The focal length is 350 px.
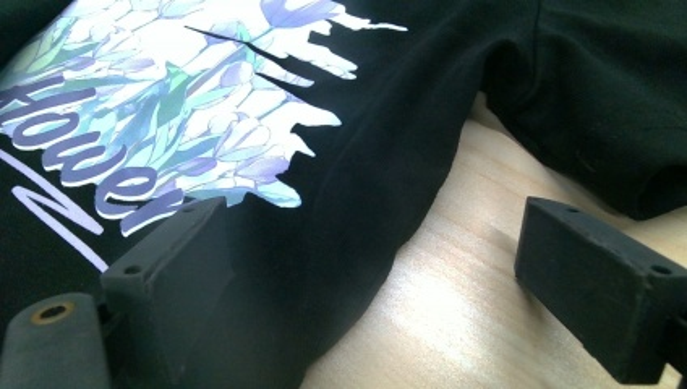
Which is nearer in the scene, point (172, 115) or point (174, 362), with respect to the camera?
point (174, 362)

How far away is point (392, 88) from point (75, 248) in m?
0.109

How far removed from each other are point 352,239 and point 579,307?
55 mm

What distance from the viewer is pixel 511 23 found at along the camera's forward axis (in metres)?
0.127

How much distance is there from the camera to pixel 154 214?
10.6cm

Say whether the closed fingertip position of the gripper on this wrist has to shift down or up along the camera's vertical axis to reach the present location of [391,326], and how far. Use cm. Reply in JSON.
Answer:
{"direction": "down", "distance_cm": 2.8}

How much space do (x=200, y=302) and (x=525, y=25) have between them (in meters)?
0.139

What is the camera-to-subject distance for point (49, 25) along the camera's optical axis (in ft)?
0.487

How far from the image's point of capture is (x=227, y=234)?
97 millimetres

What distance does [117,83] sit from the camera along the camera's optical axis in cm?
13.3

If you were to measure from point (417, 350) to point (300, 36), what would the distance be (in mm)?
124

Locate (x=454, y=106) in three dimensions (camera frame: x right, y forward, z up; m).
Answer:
(0.036, 0.112, 0.028)

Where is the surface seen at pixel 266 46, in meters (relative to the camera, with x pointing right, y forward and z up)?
(-0.031, 0.142, 0.060)

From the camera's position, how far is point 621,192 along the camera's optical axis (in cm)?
9.6

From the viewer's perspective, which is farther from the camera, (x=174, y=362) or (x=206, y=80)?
(x=206, y=80)

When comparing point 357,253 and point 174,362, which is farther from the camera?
point 357,253

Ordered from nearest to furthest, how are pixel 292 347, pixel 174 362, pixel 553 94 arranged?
pixel 174 362 → pixel 292 347 → pixel 553 94

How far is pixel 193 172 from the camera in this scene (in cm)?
11.2

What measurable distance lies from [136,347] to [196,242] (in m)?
0.022

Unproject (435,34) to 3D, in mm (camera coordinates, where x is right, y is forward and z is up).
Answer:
(33, 124, 57)

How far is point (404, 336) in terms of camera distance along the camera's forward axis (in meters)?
0.094

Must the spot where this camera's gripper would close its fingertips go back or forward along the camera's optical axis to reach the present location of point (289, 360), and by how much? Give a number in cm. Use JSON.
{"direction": "back", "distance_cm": 2.3}

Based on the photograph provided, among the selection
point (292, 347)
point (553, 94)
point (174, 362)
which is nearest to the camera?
point (174, 362)

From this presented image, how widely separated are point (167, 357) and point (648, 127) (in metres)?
0.128

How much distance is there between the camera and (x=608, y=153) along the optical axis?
9.7 cm

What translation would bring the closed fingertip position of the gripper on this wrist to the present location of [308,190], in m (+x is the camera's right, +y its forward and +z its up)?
(-0.019, -0.003, 0.010)

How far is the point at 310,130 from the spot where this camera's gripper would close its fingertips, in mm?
37
